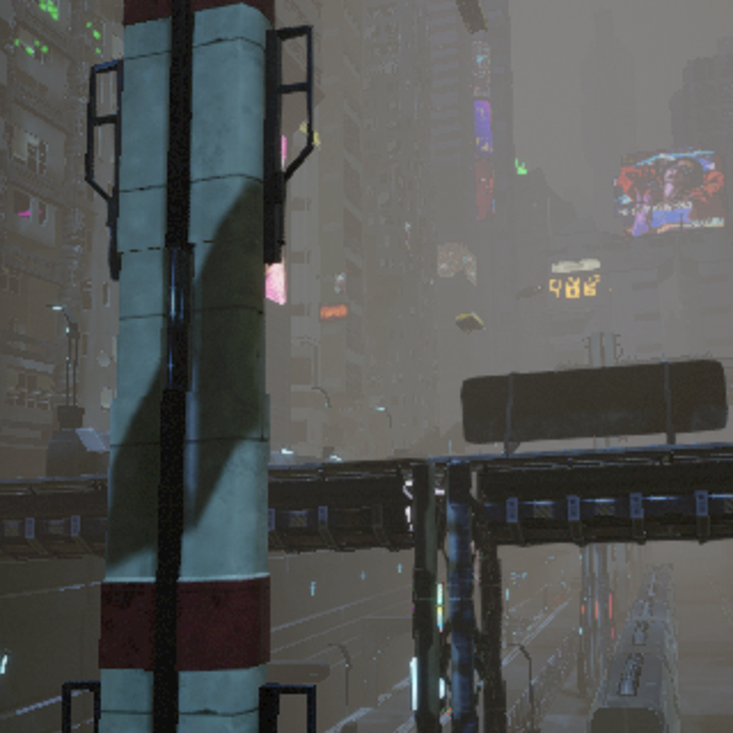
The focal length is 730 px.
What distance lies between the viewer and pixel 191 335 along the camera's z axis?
11.3 metres

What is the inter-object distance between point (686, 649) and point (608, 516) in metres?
48.8

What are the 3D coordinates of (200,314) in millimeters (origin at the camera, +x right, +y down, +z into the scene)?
(-2098, -650, 10544)

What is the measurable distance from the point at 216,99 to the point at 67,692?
27.4 ft

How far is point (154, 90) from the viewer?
11.5 meters

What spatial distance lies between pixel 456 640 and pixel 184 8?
41.2 ft

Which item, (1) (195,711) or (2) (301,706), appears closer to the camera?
(1) (195,711)

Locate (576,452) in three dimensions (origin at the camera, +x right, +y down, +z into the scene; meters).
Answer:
(4.35, 1.79, 14.47)

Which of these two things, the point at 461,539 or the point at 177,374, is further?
the point at 461,539

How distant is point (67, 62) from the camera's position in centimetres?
4507

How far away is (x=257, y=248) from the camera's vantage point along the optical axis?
10.7m

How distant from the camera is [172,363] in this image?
1042cm

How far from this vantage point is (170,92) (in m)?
11.2

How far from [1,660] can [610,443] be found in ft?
178

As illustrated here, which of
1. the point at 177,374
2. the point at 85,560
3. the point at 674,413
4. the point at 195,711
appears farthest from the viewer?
the point at 85,560

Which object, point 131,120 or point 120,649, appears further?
point 131,120

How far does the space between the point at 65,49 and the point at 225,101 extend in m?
35.8

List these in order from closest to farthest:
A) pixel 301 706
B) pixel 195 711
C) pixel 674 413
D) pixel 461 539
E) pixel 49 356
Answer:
1. pixel 195 711
2. pixel 461 539
3. pixel 674 413
4. pixel 301 706
5. pixel 49 356

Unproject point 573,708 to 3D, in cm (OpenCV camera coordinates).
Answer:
(1127, 1863, 3733)

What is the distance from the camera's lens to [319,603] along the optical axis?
38.4 metres

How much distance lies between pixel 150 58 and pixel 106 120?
3.99 ft

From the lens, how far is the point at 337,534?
1758 cm

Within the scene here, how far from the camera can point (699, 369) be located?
64.2ft
